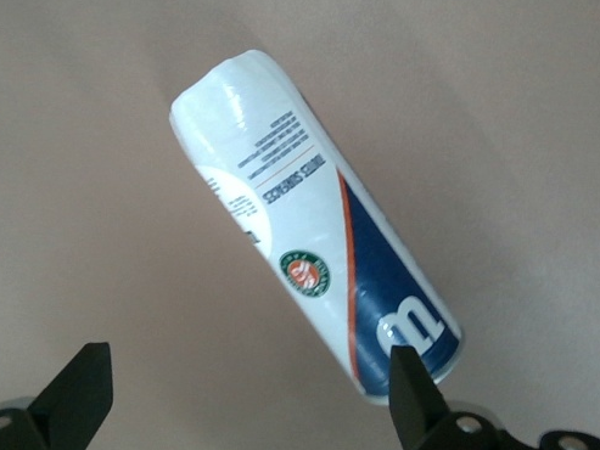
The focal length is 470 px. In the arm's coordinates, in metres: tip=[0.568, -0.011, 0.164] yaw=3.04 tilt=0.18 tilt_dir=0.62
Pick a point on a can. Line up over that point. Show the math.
Can: at (245, 127)
Where the gripper would land: (286, 267)
Gap right in the picture ≈ -0.020 m
Gap up in the picture ≈ 0.078 m
Picture right, in the arm's axes = (cos(yaw), sin(yaw)) = (cos(3.04), sin(3.04)) = (-0.995, 0.101)
Picture up, in the arm's axes = (-sin(yaw), cos(yaw)) = (-0.101, -0.995)
Move = gap right × picture right + gap up × picture up = -0.020 × (-0.995, 0.101) + 0.078 × (-0.101, -0.995) = (0.012, -0.080) m
New position = tip + move = (0.568, -0.011) + (0.012, -0.080) = (0.580, -0.091) m
Distance to move = √(0.012² + (-0.080)²) = 0.081 m
Lined up before the move (within 0.02 m)? 0.081 ≥ 0.02, so no
